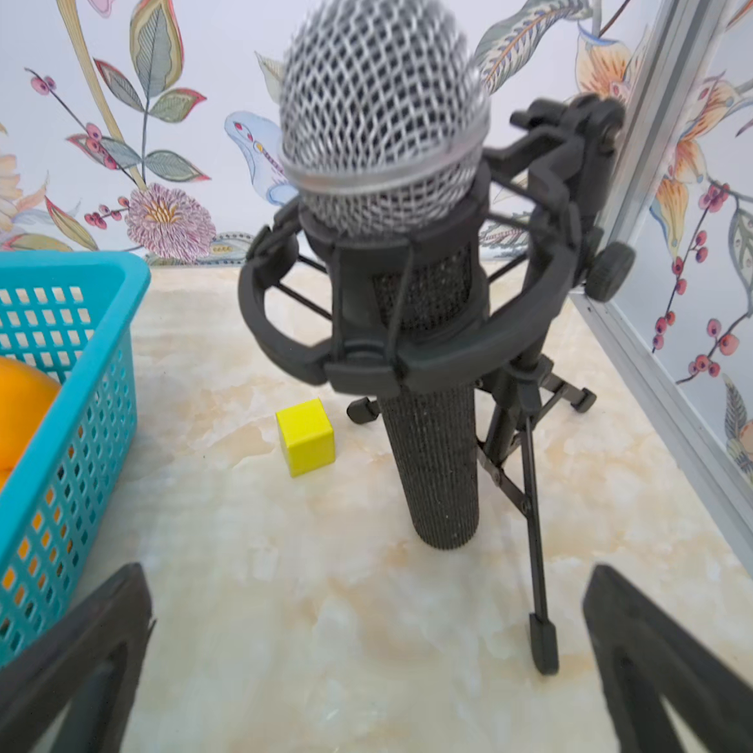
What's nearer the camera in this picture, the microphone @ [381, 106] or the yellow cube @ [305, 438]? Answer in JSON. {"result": "microphone"}
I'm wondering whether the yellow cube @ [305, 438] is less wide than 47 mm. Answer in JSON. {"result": true}
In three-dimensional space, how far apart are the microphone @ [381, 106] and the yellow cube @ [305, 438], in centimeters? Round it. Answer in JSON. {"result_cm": 20}
